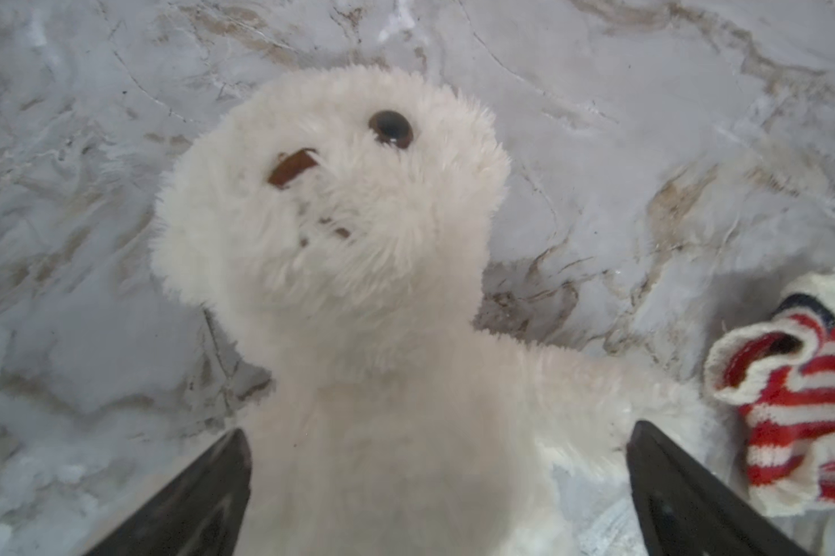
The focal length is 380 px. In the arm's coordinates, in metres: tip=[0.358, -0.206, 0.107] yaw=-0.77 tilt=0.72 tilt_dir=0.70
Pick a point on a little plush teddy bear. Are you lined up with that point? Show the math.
Little plush teddy bear: pixel (328, 205)
Spot straight below the gripper: (415, 398)
Gap right in the picture: about -0.032 m
Gap up in the picture: about 0.063 m
Picture right, in the arm's axes = (cos(yaw), sin(yaw)) = (cos(-0.77), sin(-0.77)) = (0.718, -0.696)
Picture up, in the arm's axes = (-sin(yaw), cos(yaw)) = (0.696, 0.718)
Move = gap right * picture right + gap up * picture up = -0.032 * (0.718, -0.696) + 0.063 * (0.696, 0.718) = (0.021, 0.068) m
New position = tip + move = (0.358, -0.206) + (0.021, 0.068) = (0.379, -0.138) m
Length of the move = sqrt(0.021^2 + 0.068^2) = 0.071 m
Lined up (within 0.02 m)? 0.071 >= 0.02, so no
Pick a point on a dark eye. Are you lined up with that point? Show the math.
Dark eye: pixel (393, 129)
Spot straight below the gripper: (415, 398)
Gap right in the picture: about -0.013 m
Gap up in the picture: about 0.091 m
Picture right, in the arm's axes = (cos(yaw), sin(yaw)) = (cos(-0.77), sin(-0.77)) = (0.718, -0.696)
Picture up, in the arm's axes = (-sin(yaw), cos(yaw)) = (0.696, 0.718)
Move = gap right * picture right + gap up * picture up = -0.013 * (0.718, -0.696) + 0.091 * (0.696, 0.718) = (0.054, 0.074) m
New position = tip + move = (0.358, -0.206) + (0.054, 0.074) = (0.412, -0.132) m
Length of the move = sqrt(0.054^2 + 0.074^2) = 0.092 m
Lined up (within 0.02 m)? 0.092 >= 0.02, so no
